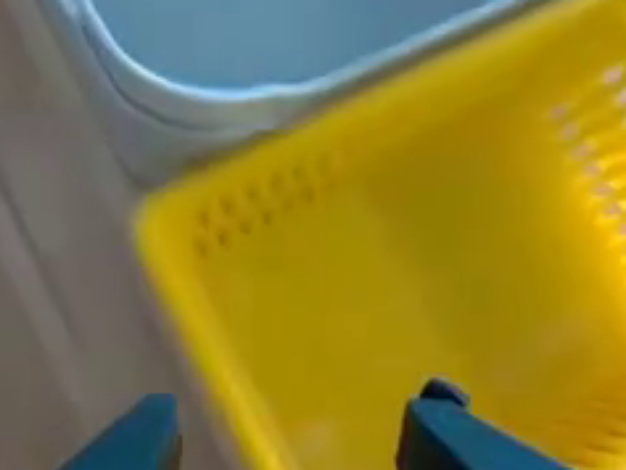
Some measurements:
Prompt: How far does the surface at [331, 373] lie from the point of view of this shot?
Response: About 30.6 cm from the camera.

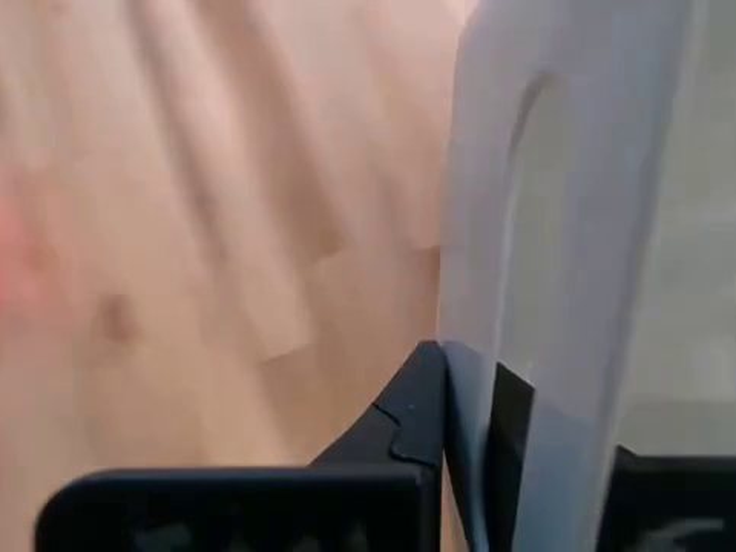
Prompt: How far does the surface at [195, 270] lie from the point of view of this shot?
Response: About 32.4 cm from the camera.

